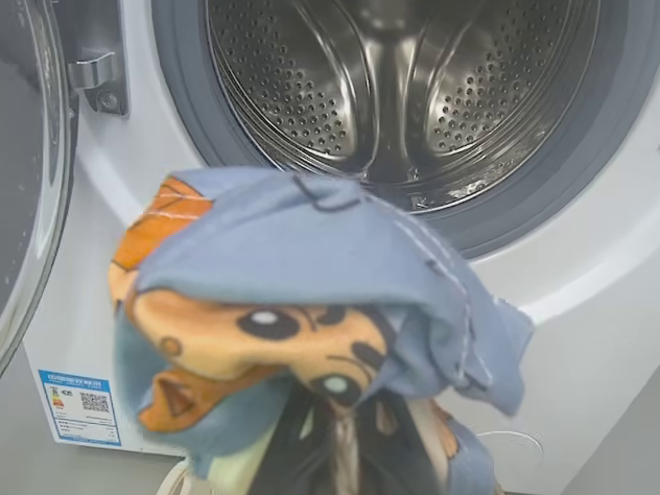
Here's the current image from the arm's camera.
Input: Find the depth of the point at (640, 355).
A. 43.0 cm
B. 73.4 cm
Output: A
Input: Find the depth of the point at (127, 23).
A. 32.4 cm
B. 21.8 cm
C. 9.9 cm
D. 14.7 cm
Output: A
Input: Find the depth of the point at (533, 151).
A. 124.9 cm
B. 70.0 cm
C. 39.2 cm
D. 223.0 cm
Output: C
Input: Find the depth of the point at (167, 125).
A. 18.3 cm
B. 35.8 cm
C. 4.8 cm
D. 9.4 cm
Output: B
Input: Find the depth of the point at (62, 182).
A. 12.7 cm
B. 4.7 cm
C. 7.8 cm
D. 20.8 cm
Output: D
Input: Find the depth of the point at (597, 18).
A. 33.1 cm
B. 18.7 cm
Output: A
